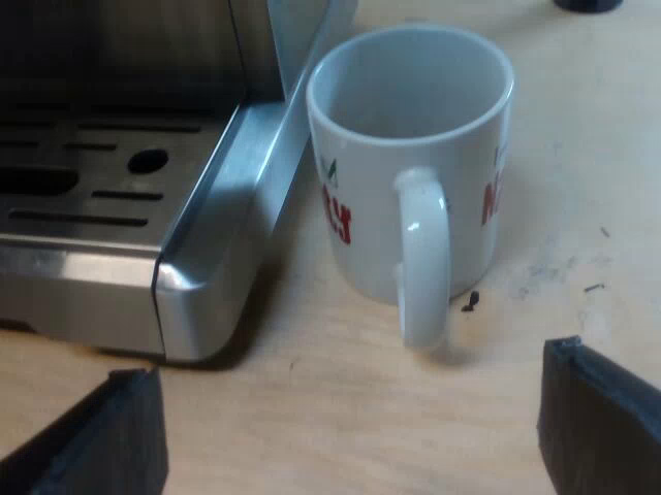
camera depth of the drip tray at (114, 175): 11 inches
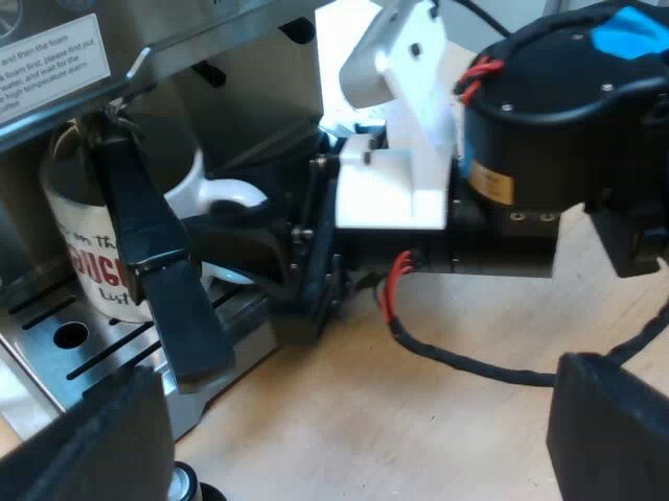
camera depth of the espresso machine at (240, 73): 17 inches
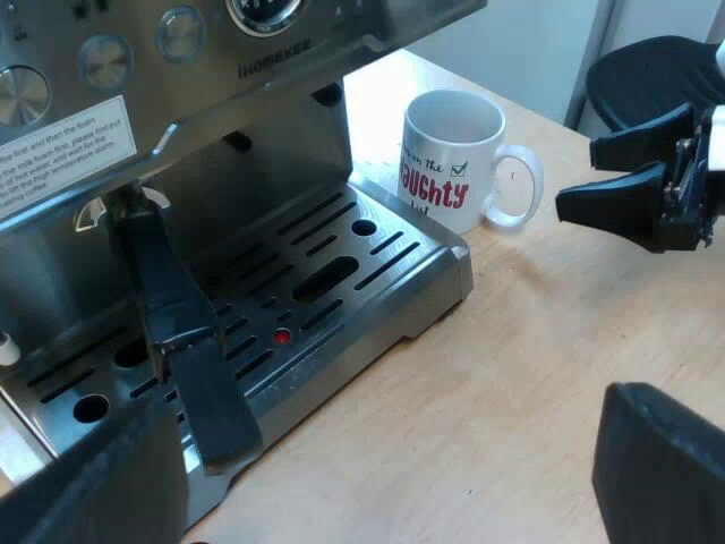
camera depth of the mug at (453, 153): 20 inches
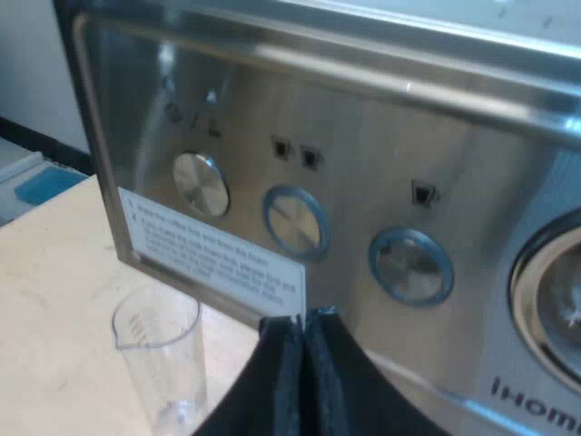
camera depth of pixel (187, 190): 6 inches
